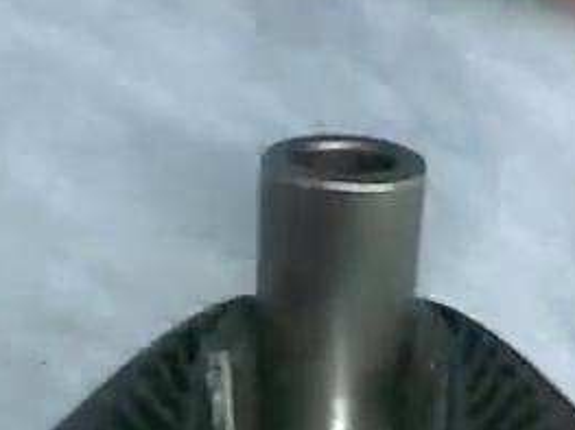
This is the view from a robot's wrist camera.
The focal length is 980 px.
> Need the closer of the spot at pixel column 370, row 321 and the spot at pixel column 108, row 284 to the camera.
the spot at pixel column 370, row 321
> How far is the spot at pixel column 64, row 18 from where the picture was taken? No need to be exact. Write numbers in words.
thirteen centimetres
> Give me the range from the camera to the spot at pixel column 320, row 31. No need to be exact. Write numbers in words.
twelve centimetres
